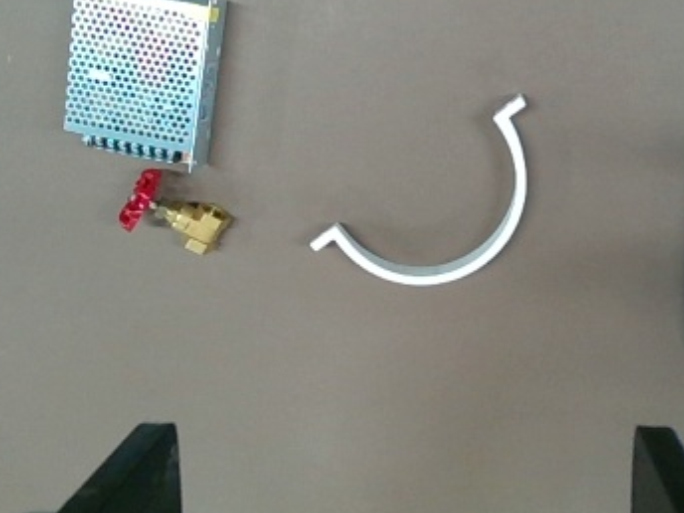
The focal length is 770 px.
### depth from camera for point column 64, row 28
Approximately 24.1 inches.

### How far into the scene is point column 90, row 74, counting from the camera?
Approximately 23.0 inches.

### the depth at point column 364, row 8?
Approximately 22.4 inches.

### What's the camera depth reading for point column 382, row 442?
Approximately 26.6 inches.

### Camera distance of point column 613, row 66?
Approximately 21.6 inches.

### Estimate depth: point column 40, row 130.
Approximately 25.2 inches.

### From the camera, how far is point column 657, row 166?
Approximately 22.3 inches.

